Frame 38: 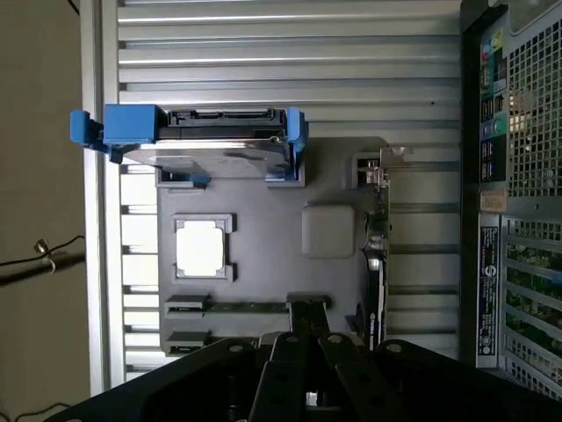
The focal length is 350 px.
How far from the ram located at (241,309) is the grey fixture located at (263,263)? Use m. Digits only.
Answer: 0.048
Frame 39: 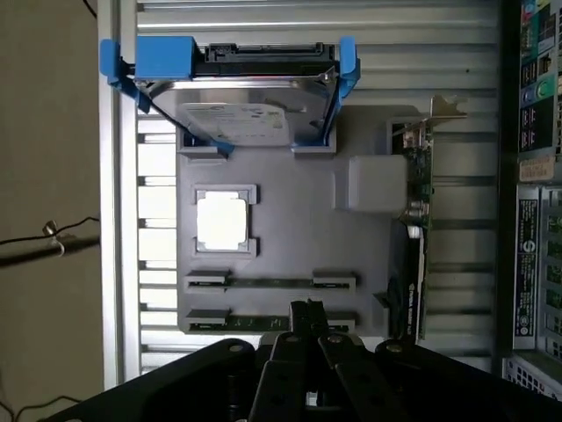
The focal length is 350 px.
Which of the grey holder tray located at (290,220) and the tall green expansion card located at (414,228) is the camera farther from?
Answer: grey holder tray
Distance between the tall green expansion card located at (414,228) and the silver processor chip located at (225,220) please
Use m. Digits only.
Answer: 0.153
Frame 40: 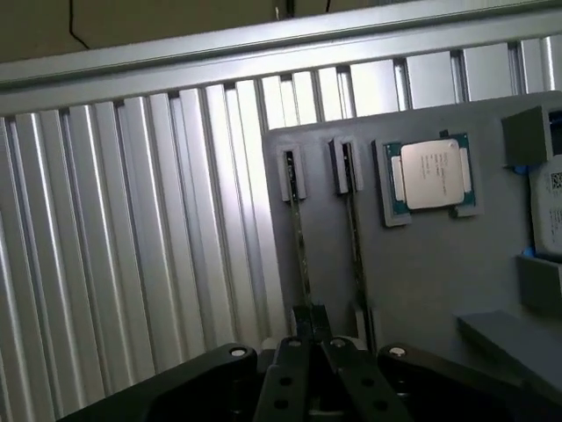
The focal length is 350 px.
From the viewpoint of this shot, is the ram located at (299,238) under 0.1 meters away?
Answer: No
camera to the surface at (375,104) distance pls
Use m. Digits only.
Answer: 0.241
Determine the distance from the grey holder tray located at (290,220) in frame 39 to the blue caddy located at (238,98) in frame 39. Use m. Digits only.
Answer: 0.150
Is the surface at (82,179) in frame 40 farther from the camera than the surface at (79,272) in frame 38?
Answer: No
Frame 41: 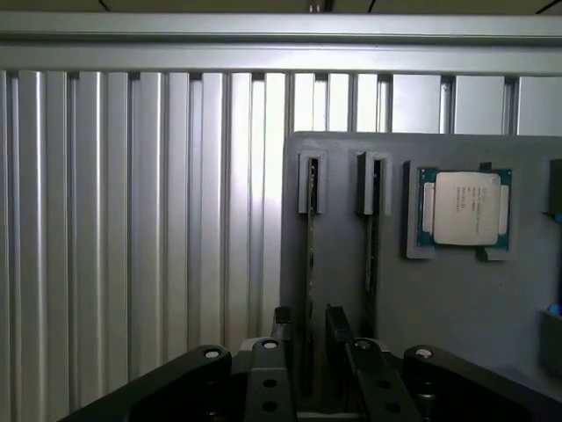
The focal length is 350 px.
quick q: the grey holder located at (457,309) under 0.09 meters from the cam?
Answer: No
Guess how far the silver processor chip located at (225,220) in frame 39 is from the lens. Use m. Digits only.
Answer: 0.299
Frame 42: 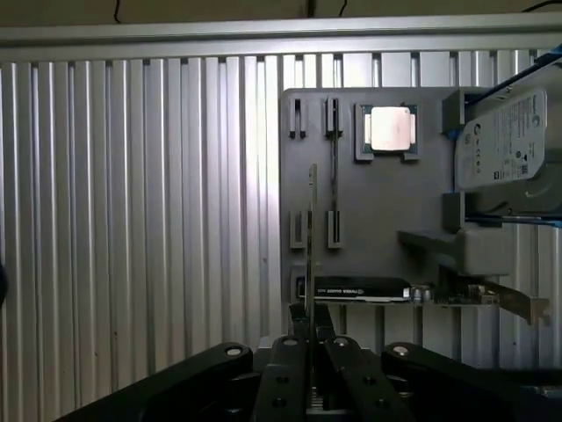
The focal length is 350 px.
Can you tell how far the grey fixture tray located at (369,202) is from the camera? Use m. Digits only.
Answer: 0.345
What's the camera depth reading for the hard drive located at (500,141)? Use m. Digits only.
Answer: 0.266
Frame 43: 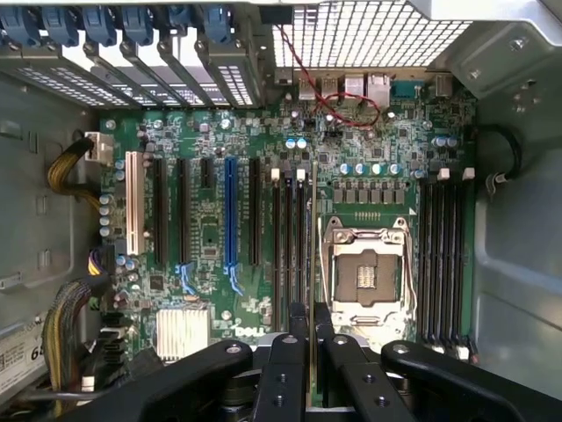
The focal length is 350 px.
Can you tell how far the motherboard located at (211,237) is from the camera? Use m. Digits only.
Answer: 0.300
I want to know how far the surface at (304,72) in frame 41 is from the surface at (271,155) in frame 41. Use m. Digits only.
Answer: 0.057
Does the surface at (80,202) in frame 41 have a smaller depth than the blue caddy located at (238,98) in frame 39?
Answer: No
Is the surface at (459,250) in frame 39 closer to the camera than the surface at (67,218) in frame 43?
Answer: No
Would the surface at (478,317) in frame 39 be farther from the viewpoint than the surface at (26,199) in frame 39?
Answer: No
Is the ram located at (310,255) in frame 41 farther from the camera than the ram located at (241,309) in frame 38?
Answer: No
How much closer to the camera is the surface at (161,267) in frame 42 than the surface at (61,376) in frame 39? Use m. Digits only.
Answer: 0.889
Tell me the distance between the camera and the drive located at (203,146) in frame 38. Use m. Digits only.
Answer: 0.179
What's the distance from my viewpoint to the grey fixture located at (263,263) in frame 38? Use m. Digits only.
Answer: 0.327
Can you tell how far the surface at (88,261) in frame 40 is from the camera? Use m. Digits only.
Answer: 0.252
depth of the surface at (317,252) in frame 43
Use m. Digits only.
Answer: 0.294
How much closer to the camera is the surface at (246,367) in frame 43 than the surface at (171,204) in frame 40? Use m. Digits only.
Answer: 0.149
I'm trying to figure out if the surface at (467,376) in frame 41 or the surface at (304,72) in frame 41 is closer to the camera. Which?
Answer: surface at (467,376) in frame 41
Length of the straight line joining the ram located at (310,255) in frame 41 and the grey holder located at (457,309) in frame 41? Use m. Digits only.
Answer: 0.098
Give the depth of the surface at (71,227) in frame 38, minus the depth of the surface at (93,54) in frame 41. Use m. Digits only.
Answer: 1.010
